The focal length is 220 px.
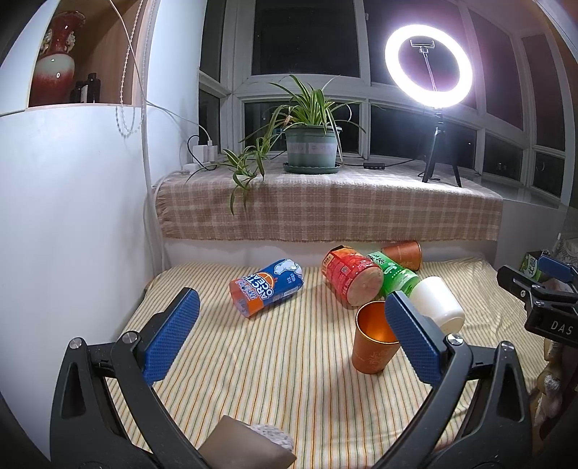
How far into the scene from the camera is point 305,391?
22.3 centimetres

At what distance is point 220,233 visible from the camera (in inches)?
19.16

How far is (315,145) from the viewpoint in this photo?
19.81 inches

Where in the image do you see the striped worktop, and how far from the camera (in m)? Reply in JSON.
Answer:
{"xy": [252, 360], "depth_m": 0.268}

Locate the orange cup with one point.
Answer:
(374, 339)

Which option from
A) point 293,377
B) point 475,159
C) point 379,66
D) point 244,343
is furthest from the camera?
point 475,159

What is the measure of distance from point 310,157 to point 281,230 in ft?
0.630

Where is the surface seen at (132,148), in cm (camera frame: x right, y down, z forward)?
(-34.3, -17.6, 37.2)

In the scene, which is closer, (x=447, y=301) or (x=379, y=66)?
(x=447, y=301)

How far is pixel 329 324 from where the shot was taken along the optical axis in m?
0.338

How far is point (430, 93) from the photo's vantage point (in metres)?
0.424

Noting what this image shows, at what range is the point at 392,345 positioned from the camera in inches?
7.98

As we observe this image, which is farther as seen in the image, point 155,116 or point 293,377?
point 155,116

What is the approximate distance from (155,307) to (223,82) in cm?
110.1

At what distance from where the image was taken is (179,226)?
1.592 ft

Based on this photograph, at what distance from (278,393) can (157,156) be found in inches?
22.00

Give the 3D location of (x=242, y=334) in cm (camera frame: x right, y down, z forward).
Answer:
(-7.5, 16.7, 31.7)

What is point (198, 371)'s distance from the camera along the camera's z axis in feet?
0.794

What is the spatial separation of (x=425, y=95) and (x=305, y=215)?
464 millimetres
